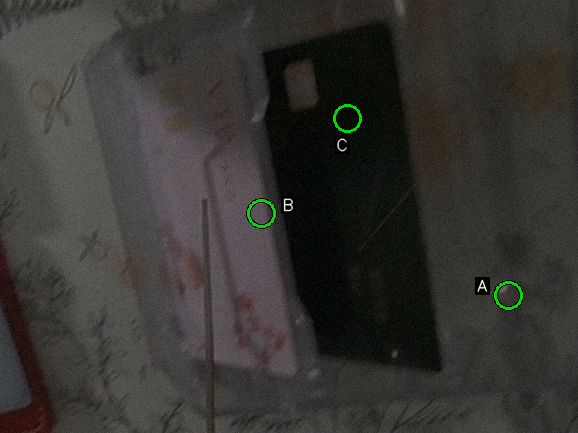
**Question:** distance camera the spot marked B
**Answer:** I'd estimate 170 millimetres.

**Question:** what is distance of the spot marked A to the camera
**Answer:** Looks like 226 millimetres.

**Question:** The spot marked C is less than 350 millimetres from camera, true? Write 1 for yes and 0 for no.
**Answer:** 1

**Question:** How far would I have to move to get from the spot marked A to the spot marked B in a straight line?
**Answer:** Around 99 millimetres, point to point.

